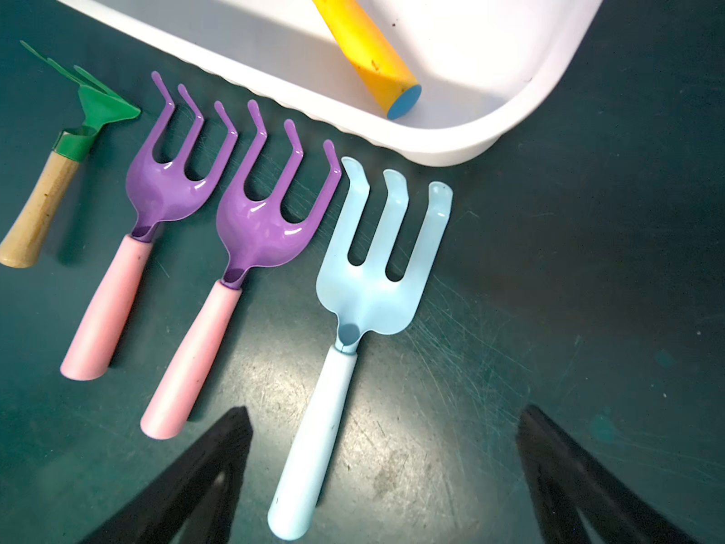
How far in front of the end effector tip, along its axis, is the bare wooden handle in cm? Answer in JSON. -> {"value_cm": 14.9}
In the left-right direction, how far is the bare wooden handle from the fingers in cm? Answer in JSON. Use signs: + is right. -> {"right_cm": -27.8}
